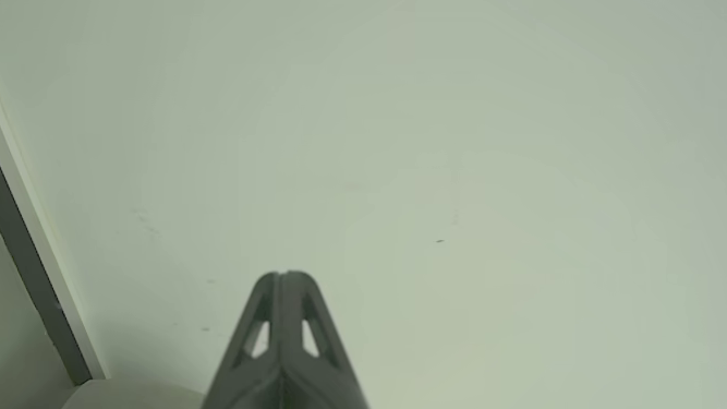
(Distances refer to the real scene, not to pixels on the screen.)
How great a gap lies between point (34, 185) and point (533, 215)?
589mm

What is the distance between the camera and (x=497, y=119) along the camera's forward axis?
57.5cm

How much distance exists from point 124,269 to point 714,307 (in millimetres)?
709

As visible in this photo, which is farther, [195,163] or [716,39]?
[195,163]

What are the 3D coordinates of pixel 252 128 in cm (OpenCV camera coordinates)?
(-12.6, -8.8, 60.8)

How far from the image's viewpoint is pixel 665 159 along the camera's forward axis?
0.561m

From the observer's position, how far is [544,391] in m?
0.696

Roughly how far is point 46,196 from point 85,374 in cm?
31.0

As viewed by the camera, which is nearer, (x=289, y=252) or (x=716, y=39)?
(x=716, y=39)

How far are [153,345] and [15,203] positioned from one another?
276mm

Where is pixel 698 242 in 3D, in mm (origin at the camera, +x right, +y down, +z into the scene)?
(345, 42, 595)

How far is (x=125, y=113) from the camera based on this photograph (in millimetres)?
583

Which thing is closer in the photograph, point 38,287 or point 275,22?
point 275,22

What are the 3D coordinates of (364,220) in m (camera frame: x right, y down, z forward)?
(0.002, 0.019, 0.633)

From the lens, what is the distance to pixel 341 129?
61.2 centimetres

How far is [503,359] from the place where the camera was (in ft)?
2.221

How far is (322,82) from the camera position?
592 millimetres

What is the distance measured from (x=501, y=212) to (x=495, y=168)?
0.162 feet

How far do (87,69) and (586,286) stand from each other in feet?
1.988

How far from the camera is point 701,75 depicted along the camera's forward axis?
1.735 feet

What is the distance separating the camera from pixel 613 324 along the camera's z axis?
2.121ft
